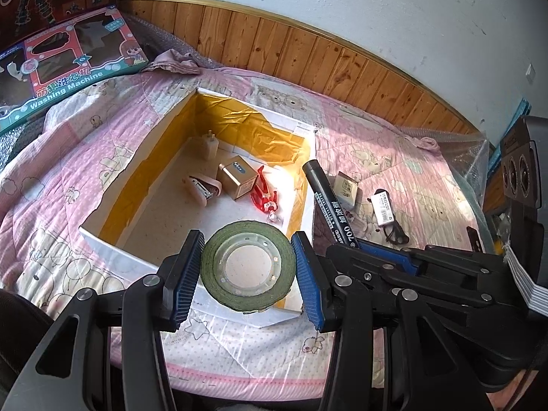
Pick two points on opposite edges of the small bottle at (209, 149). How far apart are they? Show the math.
Actual span ≈ 5.8 cm
Edge pixels: (209, 160), (210, 130)
Span in the image = √((210 - 209)² + (160 - 130)²) = 30 px
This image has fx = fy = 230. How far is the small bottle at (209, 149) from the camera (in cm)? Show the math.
Depth = focal length · actual span / span in the image = 230 · 5.8 / 30 = 44.5 cm
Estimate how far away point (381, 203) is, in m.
0.440
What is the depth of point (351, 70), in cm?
67.2
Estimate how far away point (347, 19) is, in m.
0.553
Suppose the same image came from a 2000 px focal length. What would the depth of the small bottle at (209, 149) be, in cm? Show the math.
Depth = focal length · actual span / span in the image = 2000 · 5.8 / 30 = 386.7 cm
